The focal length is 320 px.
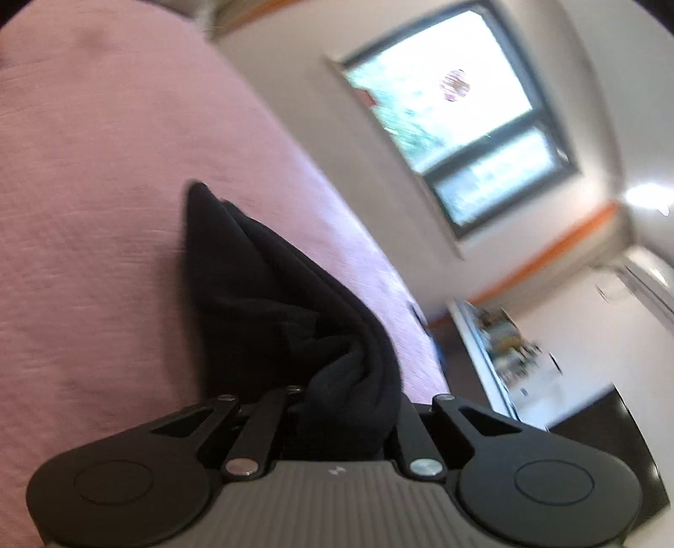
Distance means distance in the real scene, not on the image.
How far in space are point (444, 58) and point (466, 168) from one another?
0.807 metres

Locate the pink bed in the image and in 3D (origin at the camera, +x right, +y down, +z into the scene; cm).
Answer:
[92, 210], at (-22.4, -8.0, 21.4)

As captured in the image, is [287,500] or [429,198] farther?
[429,198]

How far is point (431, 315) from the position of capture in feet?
8.041

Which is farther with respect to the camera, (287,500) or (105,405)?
(105,405)

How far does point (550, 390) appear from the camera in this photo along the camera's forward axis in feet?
5.751

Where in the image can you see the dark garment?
[269,295]

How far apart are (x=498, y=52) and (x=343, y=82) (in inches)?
43.97

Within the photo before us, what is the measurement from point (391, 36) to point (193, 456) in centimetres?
216.8

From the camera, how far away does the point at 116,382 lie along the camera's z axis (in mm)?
172

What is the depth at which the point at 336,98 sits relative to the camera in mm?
1631

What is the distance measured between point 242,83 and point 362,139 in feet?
3.207

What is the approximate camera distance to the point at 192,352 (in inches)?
9.96

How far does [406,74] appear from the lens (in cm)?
161.2

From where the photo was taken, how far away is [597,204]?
6.127 feet

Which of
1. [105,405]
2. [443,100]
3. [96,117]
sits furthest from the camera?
[443,100]

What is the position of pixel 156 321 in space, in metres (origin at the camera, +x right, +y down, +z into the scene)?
(-0.154, 0.019, 0.234)

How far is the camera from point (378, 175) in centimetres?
189.8

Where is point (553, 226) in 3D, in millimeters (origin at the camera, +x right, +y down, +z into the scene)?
(1719, -579, 2039)
